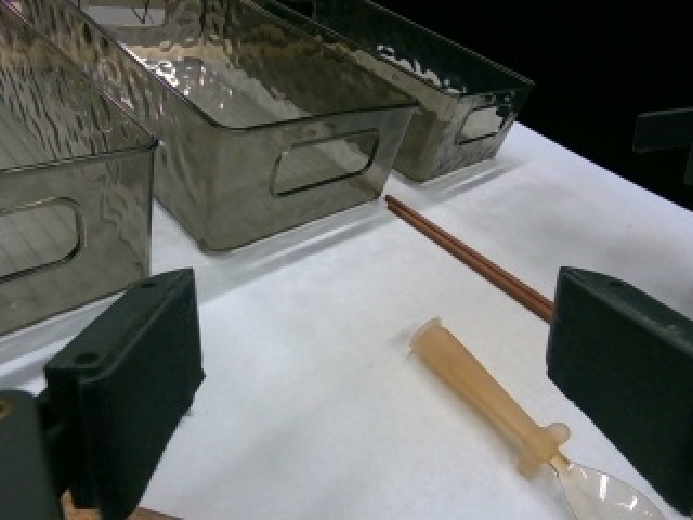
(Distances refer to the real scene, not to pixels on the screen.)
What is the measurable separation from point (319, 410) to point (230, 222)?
0.355ft

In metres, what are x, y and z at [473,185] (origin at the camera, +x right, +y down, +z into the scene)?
(0.111, -0.066, 0.415)

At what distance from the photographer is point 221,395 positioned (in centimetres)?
19.5

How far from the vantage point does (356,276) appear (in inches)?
10.92

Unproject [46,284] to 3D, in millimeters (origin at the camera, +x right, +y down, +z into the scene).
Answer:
(-120, 10, 184)

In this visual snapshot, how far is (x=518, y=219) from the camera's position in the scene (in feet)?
1.274

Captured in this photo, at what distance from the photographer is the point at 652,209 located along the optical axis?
49.4 centimetres

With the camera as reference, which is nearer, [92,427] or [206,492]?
[92,427]

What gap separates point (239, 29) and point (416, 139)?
193mm

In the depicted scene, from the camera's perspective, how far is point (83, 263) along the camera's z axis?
19.1 cm

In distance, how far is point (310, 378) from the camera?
0.214m

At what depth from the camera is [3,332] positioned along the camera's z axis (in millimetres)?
183

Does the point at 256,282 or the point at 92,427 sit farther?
the point at 256,282

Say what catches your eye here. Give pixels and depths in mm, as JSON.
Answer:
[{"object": "spoon", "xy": [507, 417], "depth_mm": 213}]

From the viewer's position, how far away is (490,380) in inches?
8.90

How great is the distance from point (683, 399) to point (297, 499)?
139 millimetres

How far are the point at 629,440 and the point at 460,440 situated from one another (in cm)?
14.0

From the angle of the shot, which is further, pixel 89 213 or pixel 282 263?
pixel 282 263
